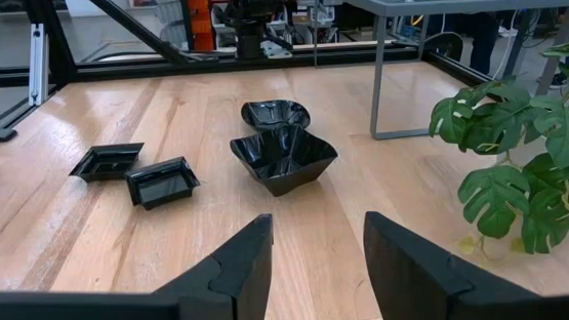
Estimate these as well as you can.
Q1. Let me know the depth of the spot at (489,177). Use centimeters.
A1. 23.4 cm

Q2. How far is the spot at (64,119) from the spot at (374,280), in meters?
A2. 0.542 m

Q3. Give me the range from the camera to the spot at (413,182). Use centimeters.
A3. 34.1 cm

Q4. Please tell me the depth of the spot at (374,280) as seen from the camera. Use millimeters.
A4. 93 mm

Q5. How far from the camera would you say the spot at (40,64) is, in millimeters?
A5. 564 mm

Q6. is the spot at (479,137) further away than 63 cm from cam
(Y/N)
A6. N

